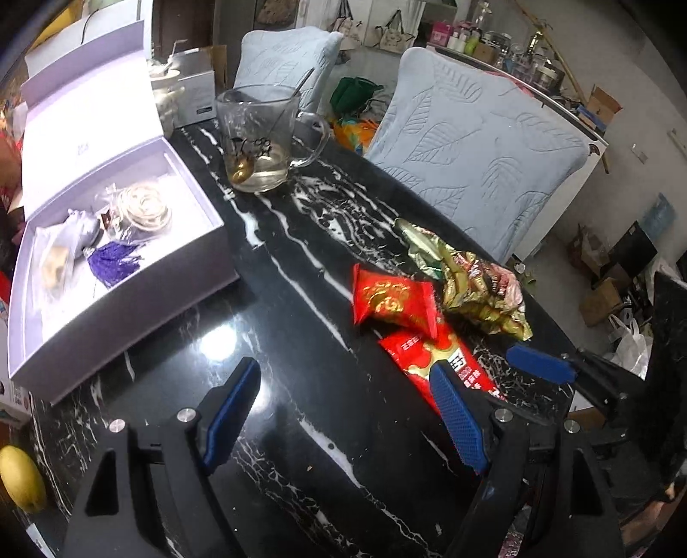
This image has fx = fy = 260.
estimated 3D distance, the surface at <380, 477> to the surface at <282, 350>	11.0 cm.
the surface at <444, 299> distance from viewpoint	19.7 cm.
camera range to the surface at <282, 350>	17.7 cm.
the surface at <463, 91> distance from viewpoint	39.7 cm.
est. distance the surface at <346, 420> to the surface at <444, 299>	11.7 cm.
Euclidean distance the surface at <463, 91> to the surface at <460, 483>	64.2 cm.
